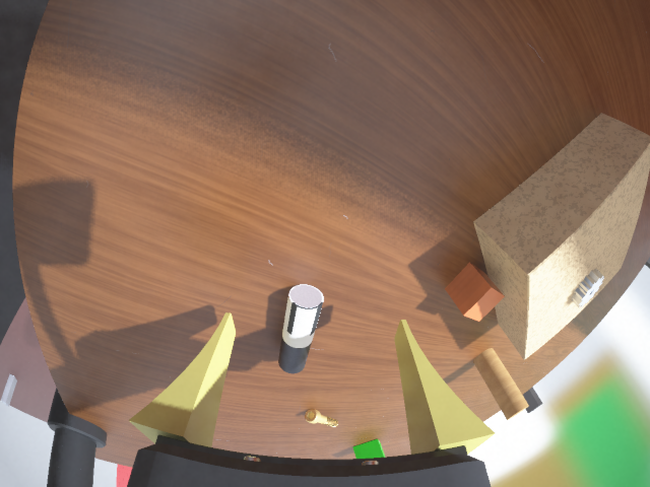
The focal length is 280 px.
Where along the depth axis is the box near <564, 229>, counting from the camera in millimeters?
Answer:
112
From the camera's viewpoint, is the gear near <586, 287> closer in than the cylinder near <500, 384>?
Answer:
Yes.
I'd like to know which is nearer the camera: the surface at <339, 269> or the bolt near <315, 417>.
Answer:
surface at <339, 269>
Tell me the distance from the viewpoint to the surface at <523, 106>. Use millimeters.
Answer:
115
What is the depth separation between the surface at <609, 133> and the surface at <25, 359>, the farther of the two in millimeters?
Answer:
1120
